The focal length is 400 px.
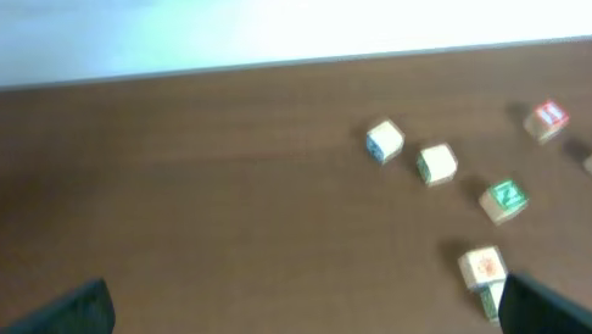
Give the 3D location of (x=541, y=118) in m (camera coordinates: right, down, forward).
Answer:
(0.290, -0.057, 0.453)

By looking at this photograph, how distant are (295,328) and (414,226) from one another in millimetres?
166

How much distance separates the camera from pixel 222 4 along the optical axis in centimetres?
47.1

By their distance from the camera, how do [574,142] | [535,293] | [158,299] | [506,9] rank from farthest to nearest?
1. [506,9]
2. [574,142]
3. [158,299]
4. [535,293]

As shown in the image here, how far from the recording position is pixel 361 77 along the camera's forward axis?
532mm

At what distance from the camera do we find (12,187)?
49.5cm

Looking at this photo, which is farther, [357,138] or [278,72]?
[278,72]

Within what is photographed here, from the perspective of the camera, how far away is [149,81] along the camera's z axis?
1.826 ft

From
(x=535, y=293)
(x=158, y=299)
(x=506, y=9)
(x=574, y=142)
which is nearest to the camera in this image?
(x=535, y=293)

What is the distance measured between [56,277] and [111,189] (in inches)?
4.31

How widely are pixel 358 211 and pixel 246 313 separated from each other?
16.0cm

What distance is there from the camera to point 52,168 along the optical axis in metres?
0.503

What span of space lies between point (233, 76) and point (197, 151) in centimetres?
12.4

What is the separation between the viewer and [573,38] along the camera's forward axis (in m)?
0.536

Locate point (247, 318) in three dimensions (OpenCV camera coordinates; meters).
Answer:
(-0.048, 0.152, 0.402)

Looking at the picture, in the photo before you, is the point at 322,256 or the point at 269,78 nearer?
the point at 322,256

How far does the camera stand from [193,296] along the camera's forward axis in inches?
16.38

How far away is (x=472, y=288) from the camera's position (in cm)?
39.5

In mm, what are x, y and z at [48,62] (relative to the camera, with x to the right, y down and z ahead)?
(-334, -141, 537)

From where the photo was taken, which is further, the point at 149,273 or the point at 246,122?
the point at 246,122

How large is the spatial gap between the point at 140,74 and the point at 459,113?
43.9 centimetres

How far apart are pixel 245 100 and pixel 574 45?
18.22 inches

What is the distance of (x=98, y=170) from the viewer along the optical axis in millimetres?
497
